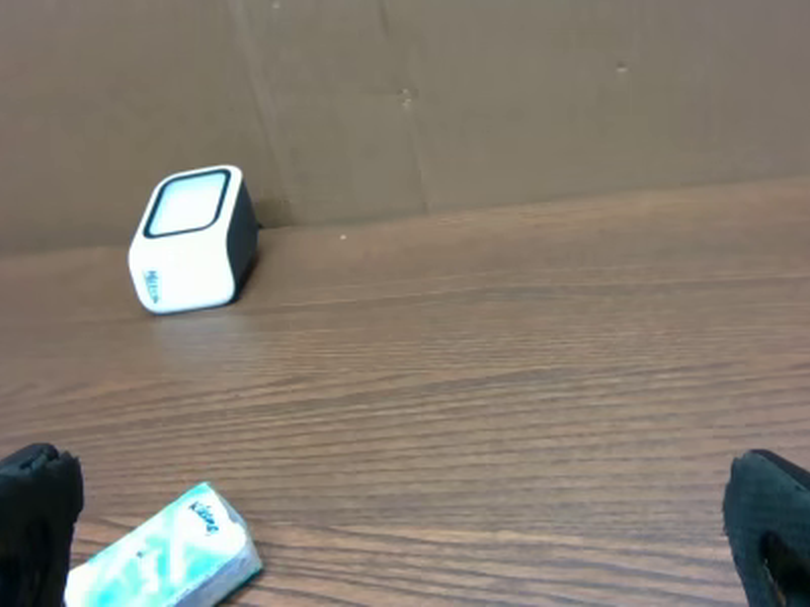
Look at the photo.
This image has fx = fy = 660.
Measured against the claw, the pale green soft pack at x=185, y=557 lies left.
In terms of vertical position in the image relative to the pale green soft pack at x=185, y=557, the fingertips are further up.
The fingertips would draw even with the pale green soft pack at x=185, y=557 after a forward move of 13 centimeters.
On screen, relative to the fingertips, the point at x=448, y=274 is higher.
